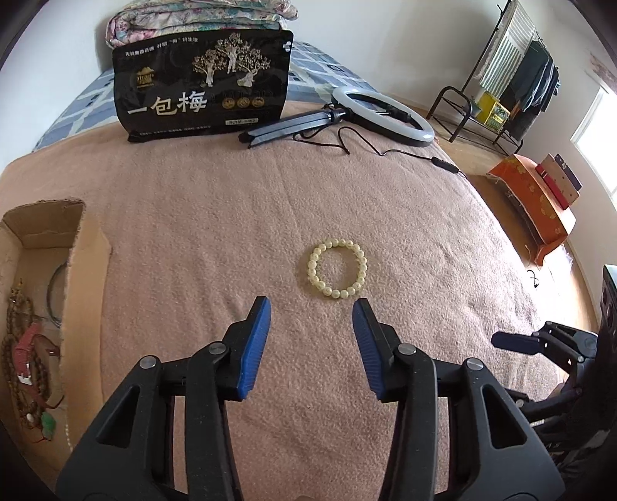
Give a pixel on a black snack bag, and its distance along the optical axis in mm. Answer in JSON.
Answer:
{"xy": [204, 83], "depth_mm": 228}

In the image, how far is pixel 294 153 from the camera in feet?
0.996

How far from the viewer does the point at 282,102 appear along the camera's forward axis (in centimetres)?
28.4

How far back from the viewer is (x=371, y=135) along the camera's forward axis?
393mm

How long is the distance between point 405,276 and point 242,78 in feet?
1.008

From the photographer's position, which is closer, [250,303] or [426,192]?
[250,303]

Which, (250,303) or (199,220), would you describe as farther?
(199,220)

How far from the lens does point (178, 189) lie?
22.6 cm

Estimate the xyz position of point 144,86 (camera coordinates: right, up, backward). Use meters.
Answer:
(-0.207, 0.196, -0.195)

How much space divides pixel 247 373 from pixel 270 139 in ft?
0.971

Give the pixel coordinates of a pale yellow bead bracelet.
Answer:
(337, 268)

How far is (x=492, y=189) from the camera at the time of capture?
1.247 m

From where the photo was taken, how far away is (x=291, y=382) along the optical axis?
154 mm

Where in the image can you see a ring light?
(381, 114)

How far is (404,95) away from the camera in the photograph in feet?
5.278

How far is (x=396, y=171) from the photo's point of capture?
13.58 inches

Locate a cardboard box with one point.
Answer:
(83,246)

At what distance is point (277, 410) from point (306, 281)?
111mm

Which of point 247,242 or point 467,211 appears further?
point 467,211

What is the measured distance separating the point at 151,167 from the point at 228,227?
141mm

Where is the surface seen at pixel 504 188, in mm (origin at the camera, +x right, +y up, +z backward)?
(1345, 377, -1204)
